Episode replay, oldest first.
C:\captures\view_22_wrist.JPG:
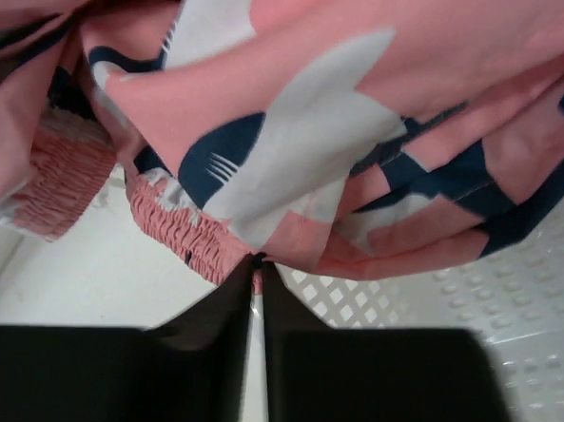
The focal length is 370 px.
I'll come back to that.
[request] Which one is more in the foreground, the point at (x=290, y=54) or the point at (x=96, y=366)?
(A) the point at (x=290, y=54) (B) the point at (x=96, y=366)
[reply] (B)
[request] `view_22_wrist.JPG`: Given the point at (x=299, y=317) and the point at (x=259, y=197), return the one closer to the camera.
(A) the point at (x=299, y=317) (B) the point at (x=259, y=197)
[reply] (A)
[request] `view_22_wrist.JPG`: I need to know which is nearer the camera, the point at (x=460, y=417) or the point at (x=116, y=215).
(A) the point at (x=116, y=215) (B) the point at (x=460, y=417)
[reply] (B)
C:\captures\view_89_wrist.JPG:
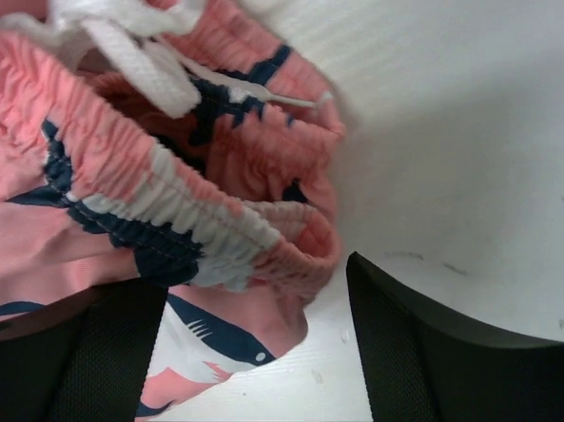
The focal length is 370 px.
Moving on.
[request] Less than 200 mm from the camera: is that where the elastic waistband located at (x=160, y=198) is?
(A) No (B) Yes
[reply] (B)
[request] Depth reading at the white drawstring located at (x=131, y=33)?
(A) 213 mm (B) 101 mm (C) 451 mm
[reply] (B)
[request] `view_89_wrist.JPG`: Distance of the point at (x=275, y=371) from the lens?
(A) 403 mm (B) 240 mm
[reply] (B)
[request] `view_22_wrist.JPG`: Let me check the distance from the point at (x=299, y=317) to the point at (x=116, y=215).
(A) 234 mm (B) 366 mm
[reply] (B)
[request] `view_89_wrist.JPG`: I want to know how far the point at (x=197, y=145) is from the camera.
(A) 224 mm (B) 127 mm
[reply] (B)
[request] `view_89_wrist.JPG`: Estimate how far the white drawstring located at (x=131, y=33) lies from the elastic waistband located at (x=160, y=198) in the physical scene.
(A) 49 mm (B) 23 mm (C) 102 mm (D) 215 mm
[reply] (A)
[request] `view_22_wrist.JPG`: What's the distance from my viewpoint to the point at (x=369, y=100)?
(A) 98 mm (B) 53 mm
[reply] (A)
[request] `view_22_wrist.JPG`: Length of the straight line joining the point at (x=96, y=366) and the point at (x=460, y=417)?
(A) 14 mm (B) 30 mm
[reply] (B)
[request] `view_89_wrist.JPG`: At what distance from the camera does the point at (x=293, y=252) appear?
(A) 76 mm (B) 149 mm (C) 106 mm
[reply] (C)
